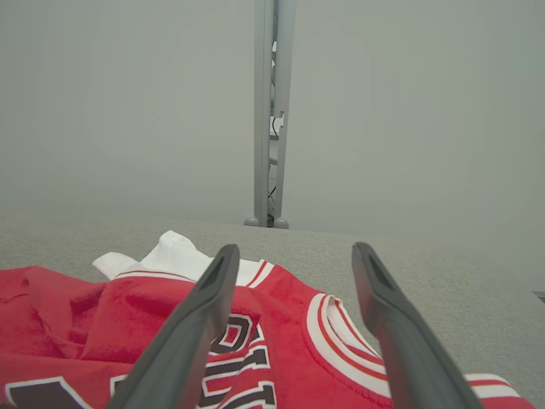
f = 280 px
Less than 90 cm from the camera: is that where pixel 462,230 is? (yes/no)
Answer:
yes
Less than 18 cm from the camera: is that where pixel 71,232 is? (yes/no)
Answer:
no
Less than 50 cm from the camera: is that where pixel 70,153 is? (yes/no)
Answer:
no
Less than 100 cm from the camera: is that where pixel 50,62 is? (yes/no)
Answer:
yes
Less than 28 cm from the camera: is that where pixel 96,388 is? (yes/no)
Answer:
yes
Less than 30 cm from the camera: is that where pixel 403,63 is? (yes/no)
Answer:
no
